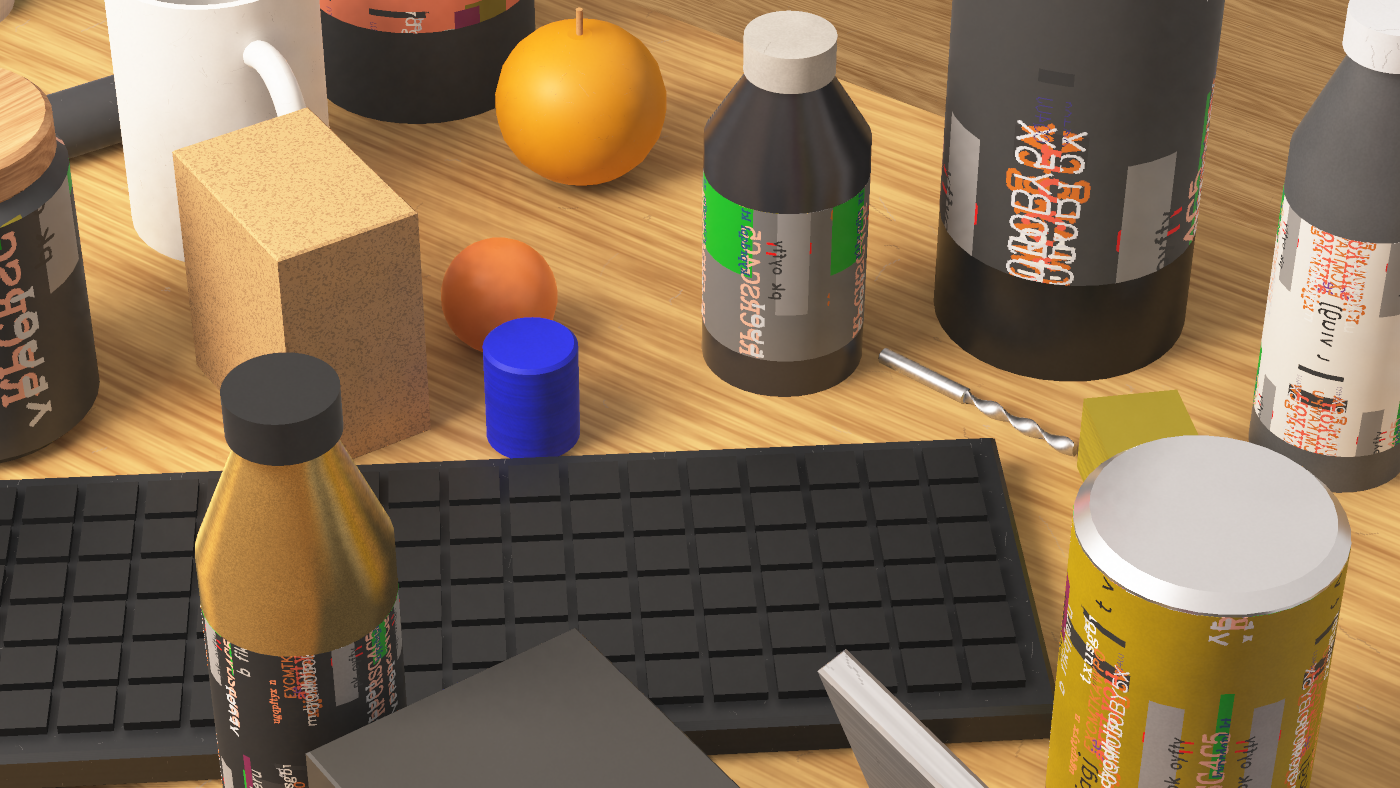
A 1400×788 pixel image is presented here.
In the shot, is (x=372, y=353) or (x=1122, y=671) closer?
(x=1122, y=671)

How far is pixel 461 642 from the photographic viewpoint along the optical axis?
0.929 m

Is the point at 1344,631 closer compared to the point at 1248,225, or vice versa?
the point at 1344,631

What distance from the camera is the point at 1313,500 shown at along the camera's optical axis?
83.7 cm

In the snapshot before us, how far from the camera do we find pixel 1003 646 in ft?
3.048

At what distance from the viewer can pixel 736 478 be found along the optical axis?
0.991m

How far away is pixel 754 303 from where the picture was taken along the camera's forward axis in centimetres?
103.2

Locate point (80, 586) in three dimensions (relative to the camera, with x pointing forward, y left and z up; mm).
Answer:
(948, 188, -58)

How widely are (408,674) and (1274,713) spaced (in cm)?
25.4

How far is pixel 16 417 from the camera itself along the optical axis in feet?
3.304

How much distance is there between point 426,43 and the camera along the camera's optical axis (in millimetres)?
1166

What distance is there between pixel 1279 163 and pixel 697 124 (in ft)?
5.168

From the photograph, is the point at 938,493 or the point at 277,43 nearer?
the point at 938,493

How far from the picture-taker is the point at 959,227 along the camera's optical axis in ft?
3.447

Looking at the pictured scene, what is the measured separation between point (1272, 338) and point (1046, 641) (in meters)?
0.129

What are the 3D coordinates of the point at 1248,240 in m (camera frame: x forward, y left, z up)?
(1.129, -0.198, 0.056)

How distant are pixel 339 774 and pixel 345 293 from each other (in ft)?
0.762
